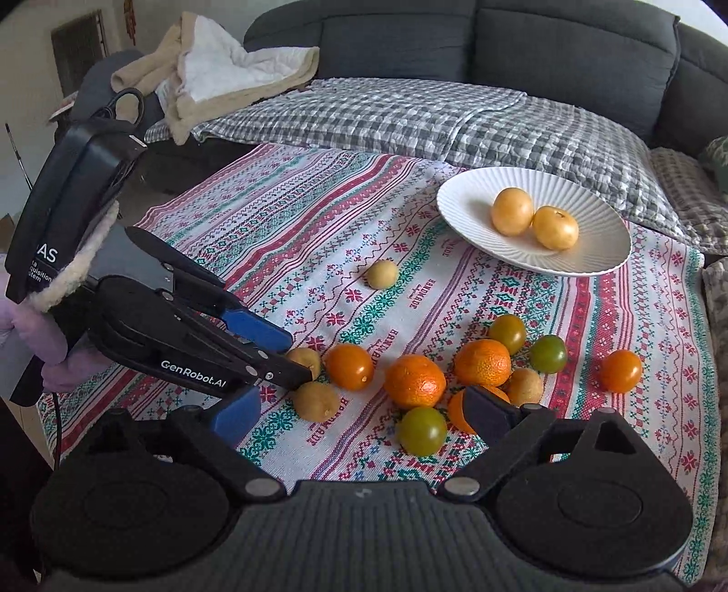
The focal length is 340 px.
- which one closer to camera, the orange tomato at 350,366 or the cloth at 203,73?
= orange tomato
